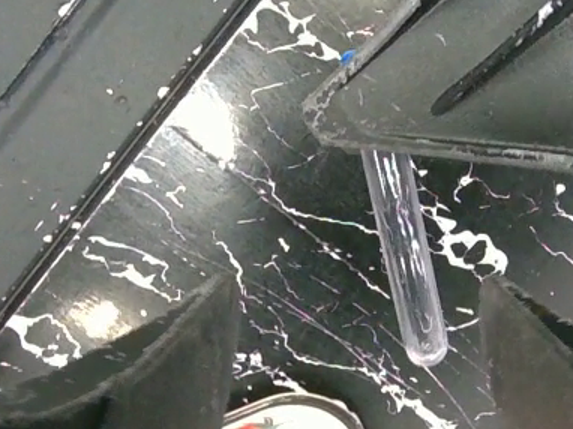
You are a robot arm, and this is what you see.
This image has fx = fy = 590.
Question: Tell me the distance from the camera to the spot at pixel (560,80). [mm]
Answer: about 121 mm

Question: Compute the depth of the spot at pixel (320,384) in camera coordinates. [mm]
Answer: about 348 mm

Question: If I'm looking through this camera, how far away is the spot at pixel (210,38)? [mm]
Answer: about 313 mm

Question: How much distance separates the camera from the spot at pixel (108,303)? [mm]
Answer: about 339 mm

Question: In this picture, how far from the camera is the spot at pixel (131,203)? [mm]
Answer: about 329 mm

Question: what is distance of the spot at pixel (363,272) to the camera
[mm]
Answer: about 336 mm

